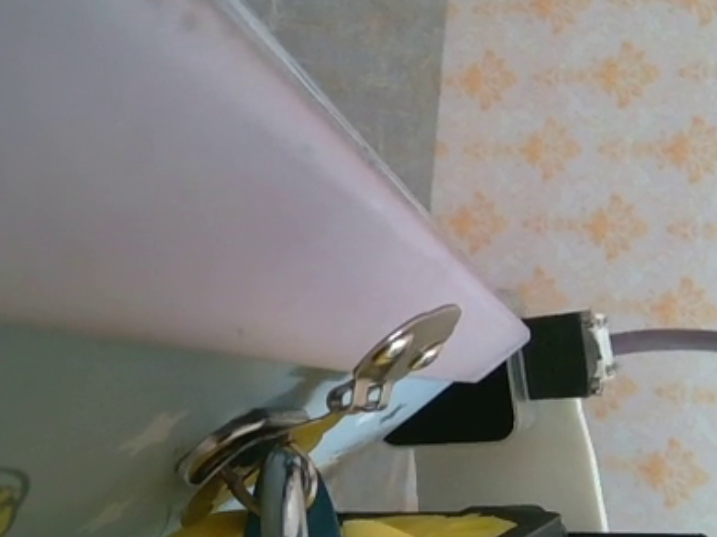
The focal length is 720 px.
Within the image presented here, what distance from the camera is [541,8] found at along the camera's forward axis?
719 millimetres

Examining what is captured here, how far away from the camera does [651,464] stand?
0.650m

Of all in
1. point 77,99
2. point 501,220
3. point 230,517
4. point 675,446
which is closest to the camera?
point 77,99

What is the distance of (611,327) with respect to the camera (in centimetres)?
67.1

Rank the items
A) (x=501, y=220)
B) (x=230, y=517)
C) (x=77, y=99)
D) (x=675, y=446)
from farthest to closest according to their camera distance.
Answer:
(x=501, y=220), (x=675, y=446), (x=230, y=517), (x=77, y=99)

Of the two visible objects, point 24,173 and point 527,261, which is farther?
point 527,261

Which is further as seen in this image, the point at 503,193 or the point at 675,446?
the point at 503,193

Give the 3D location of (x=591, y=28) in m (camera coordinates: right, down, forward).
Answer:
(0.217, -0.225, 0.703)

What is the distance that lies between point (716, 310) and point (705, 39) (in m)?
0.241

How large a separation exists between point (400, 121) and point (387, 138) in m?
0.036

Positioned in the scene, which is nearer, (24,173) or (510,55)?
(24,173)

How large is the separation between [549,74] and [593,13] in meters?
0.066

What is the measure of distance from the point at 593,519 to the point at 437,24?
1.769 ft

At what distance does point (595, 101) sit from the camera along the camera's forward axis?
696mm

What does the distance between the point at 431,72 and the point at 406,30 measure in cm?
8.8

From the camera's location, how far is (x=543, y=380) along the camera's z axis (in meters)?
0.200

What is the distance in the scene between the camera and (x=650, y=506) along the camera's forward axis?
2.122ft

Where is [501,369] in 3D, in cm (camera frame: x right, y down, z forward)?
(3.8, 2.7, 19.5)

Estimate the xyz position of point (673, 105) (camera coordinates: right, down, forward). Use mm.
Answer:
(280, -145, 675)

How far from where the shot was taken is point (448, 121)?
0.735 metres

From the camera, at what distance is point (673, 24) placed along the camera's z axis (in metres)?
0.682

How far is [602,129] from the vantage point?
69.2 centimetres

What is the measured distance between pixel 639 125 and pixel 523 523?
602mm
